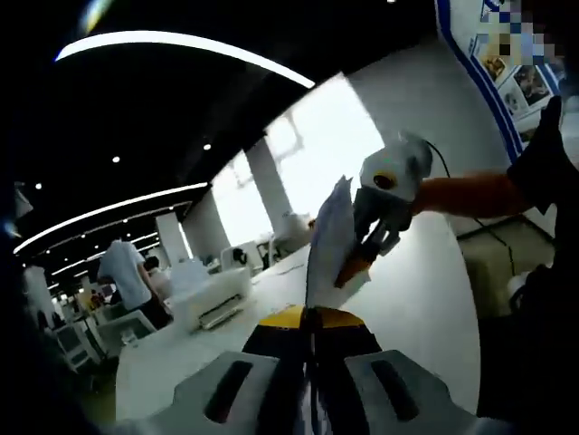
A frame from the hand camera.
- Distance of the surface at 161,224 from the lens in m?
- 4.43 m.
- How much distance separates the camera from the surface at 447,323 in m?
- 0.24 m.
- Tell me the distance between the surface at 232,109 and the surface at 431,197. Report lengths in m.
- 2.96 m.
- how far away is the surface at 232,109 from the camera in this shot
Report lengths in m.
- 2.38 m.
